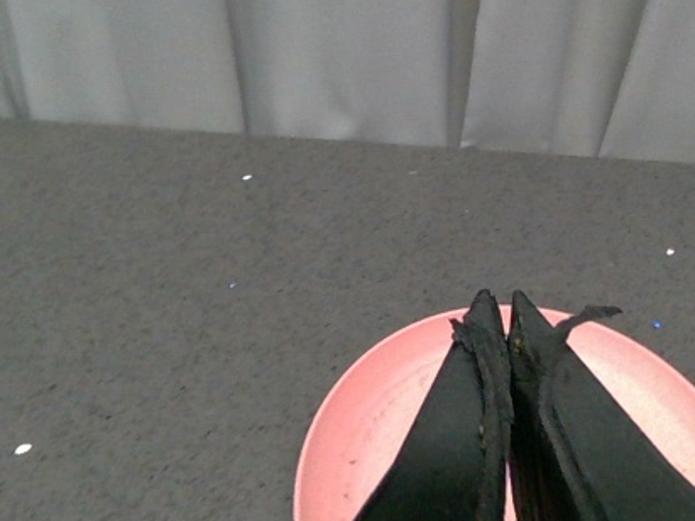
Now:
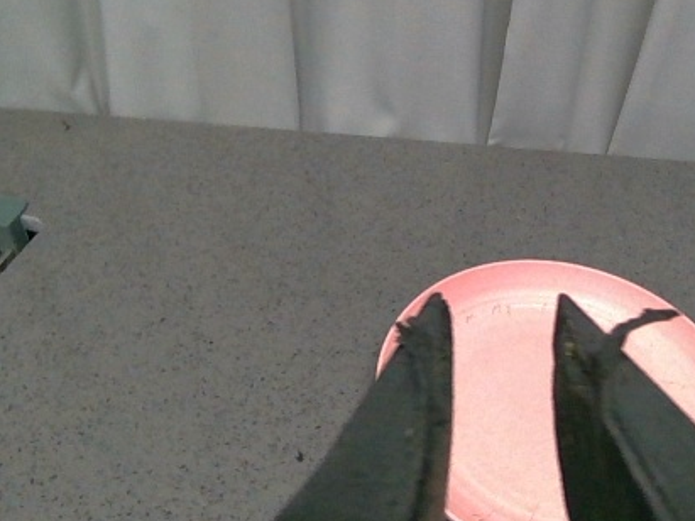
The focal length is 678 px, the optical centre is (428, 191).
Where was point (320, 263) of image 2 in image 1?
[251, 305]
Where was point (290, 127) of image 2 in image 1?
[233, 130]
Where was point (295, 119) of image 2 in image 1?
[239, 120]
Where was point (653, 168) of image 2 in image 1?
[651, 173]
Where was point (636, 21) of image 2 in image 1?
[631, 3]
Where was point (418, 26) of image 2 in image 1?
[373, 13]
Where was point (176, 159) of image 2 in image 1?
[98, 173]
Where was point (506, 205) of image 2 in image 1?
[478, 224]
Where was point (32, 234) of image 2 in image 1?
out of view
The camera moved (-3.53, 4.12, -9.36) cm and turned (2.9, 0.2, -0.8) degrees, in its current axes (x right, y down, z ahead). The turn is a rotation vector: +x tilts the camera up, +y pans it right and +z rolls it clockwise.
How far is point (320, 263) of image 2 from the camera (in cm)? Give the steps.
Same point in image 1: (251, 305)
Lens distortion: small
Corrected for the turn = (251, 305) rotated by (-2.9, -0.2, 0.8) degrees = (245, 338)
Disparity in x = 245 - 320 = -75 px
Pixels from centre = 245 - 428 = -183 px
Depth = (focal length * move right - pixels from centre * move ahead) / disparity = (678 * (-3.53) - (-183) * (-9.36)) / (-75) = (-2393.34 - 1712.88) / (-75) = -4106.22 / (-75) = 54.7 cm
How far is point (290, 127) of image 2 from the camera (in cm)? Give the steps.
Same point in image 1: (233, 130)
Lens distortion: small
Corrected for the turn = (233, 130) rotated by (-2.9, -0.2, 0.8) degrees = (232, 162)
Disparity in x = 232 - 290 = -58 px
Pixels from centre = 232 - 428 = -196 px
Depth = (focal length * move right - pixels from centre * move ahead) / disparity = (678 * (-3.53) - (-196) * (-9.36)) / (-58) = (-2393.34 - 1834.56) / (-58) = -4227.9 / (-58) = 72.9 cm
